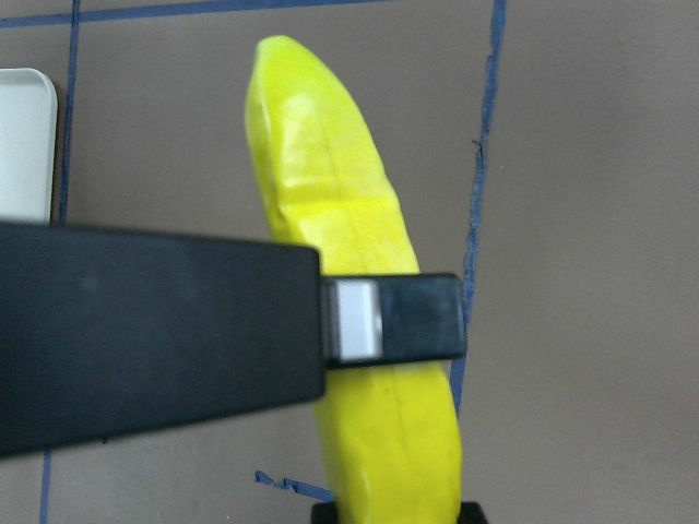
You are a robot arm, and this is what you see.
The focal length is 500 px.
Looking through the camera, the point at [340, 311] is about 0.105m away.
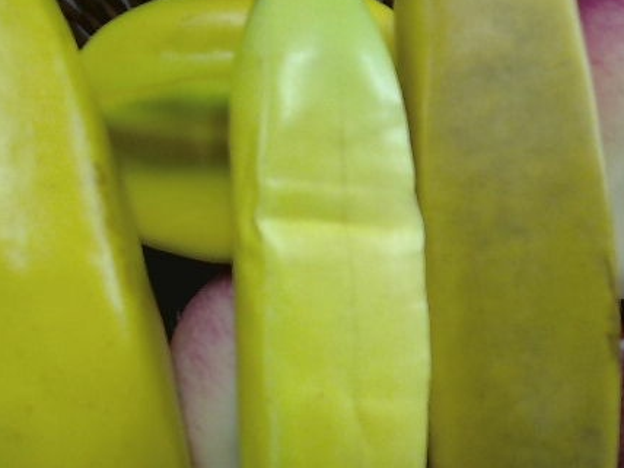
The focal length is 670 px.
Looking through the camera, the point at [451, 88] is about 0.126m away.
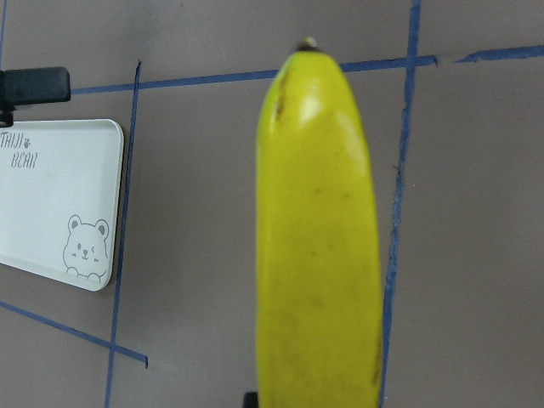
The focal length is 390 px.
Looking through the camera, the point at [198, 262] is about 0.526m away.
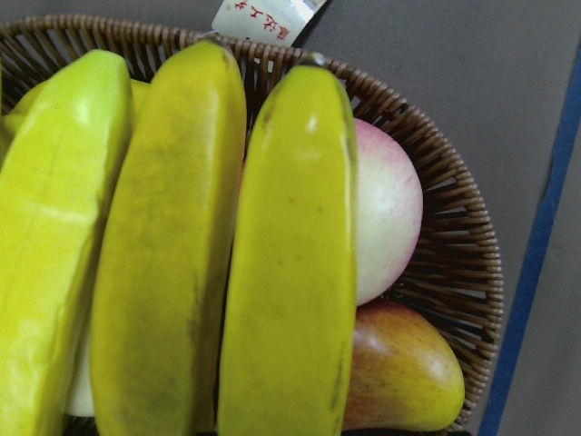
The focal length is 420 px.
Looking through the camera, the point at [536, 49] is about 0.219m away.
